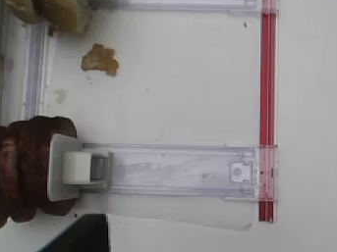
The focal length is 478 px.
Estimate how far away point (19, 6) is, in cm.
27.8
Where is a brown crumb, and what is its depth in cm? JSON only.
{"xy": [100, 59], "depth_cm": 34.1}
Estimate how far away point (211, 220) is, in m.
0.327
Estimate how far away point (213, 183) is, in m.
0.330
